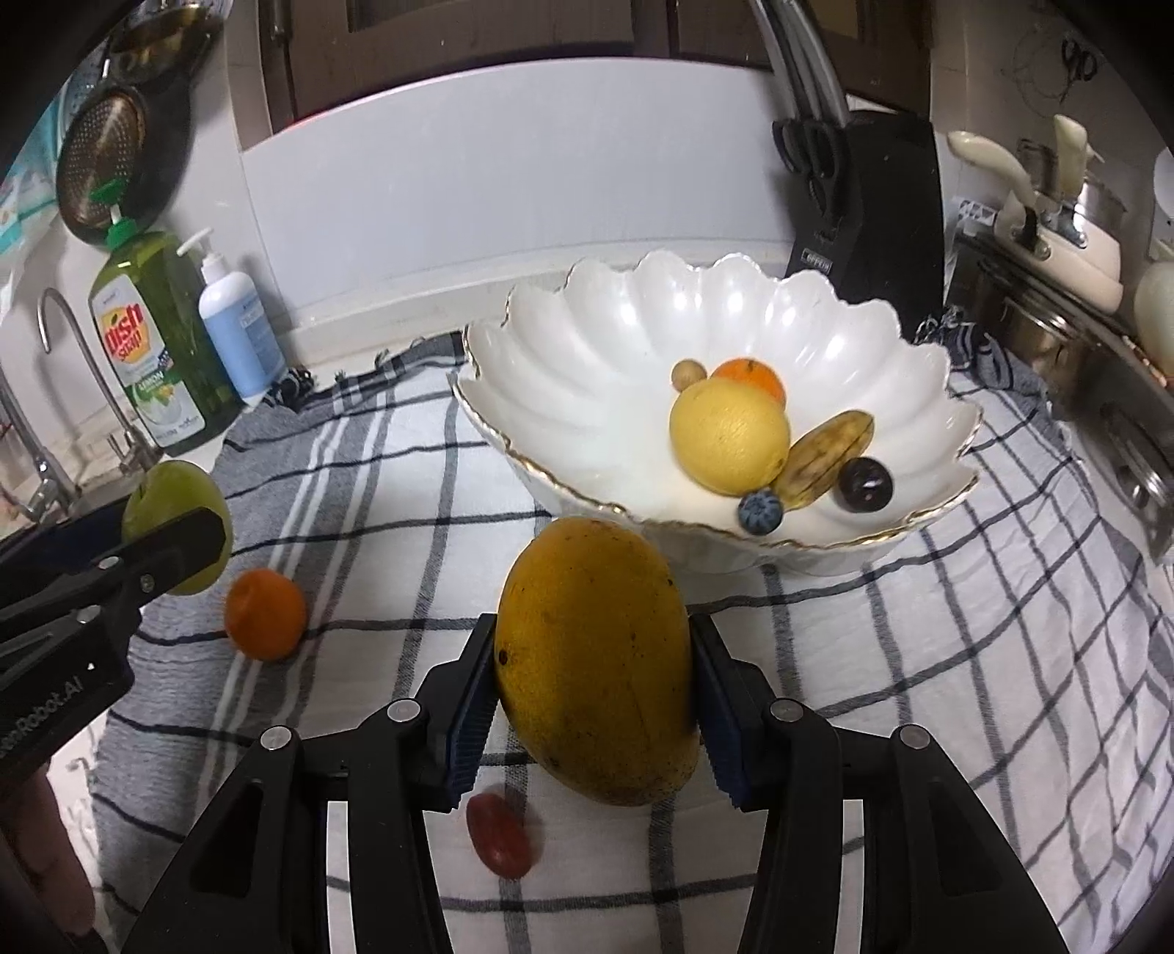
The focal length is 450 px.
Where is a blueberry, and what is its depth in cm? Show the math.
Pixel: (761, 511)
Opposite edges: (739, 525), (780, 501)
Apparent span = sqrt((780 - 739)^2 + (525 - 501)^2) = 48 px
Physical span: about 2.1 cm
Depth = focal length * physical span / apparent span = 450 * 2.1 / 48 = 19.7 cm
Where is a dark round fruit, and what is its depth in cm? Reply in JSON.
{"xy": [866, 485], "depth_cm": 18.9}
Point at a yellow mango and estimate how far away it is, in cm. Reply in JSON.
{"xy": [596, 654], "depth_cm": 9.2}
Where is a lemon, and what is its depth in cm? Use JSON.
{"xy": [728, 435], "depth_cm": 18.7}
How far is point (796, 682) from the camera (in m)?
0.162
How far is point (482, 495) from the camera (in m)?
0.244
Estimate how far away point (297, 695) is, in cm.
16.4
